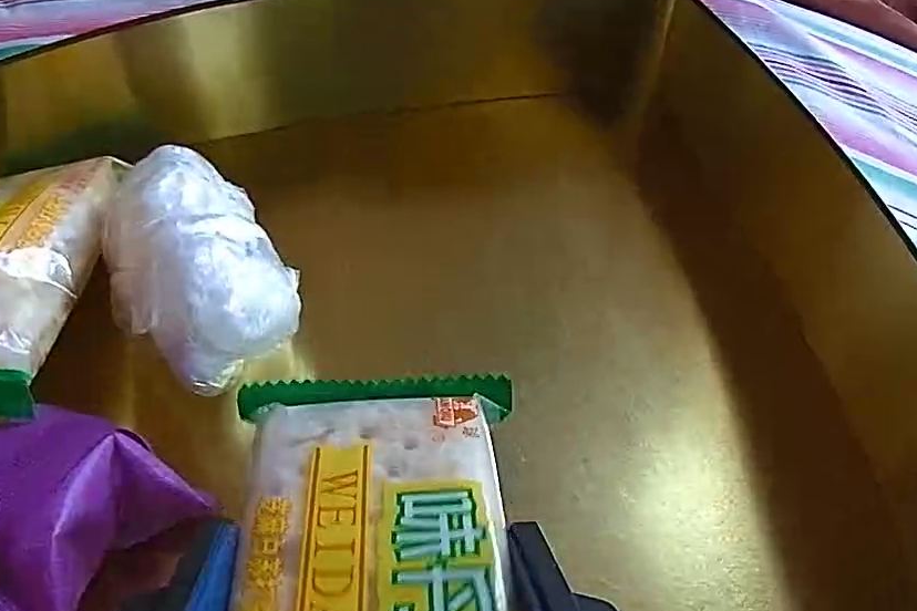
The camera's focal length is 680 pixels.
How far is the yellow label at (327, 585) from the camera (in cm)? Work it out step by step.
Actual span ≈ 1.1 cm
Opposite edges: (299, 584), (367, 587)
Apparent span = sqrt((367 - 299)^2 + (587 - 584)^2) = 68 px
Depth = focal length * actual span / apparent span = 680 * 1.1 / 68 = 11.0 cm
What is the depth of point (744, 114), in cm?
17.2
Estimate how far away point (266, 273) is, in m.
0.149
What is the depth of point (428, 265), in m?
0.188
